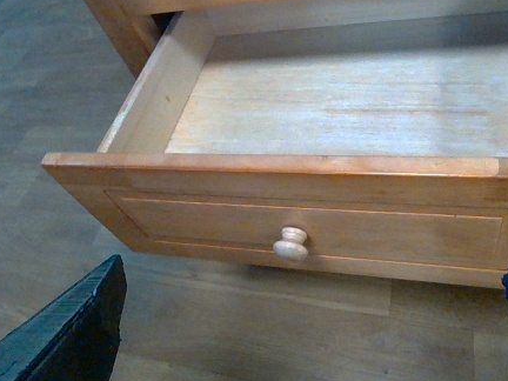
Query: How far forward, along the gripper's axis, is the drawer at (390, 125) from the tips of the jaws, in cm?
Result: About 30.4 cm.
Query: Estimate the left/right move needed to align the gripper with the drawer at (390, 125). In cm, please.
Result: Roughly 9.9 cm to the right.
